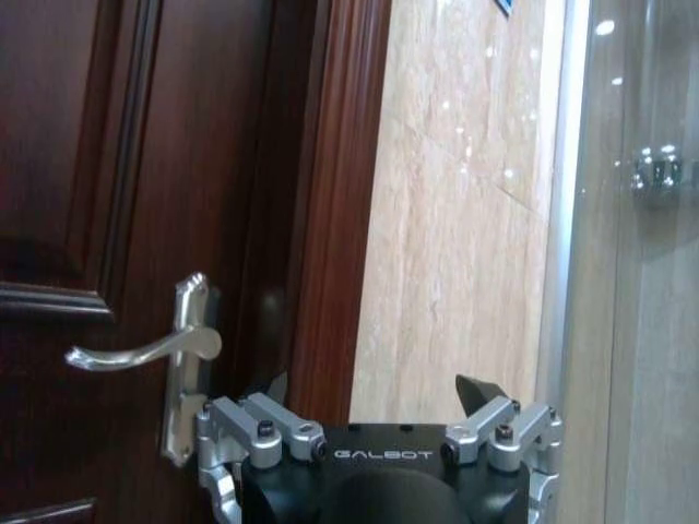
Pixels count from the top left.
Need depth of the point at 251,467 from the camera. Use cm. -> 12.3 centimeters.
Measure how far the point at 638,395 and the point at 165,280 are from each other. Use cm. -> 149.6 centimeters.
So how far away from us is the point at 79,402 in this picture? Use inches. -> 12.8 inches.
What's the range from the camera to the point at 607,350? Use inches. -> 25.6 inches.
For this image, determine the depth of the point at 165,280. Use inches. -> 14.4 inches.
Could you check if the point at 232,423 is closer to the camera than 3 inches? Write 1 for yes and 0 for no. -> 0
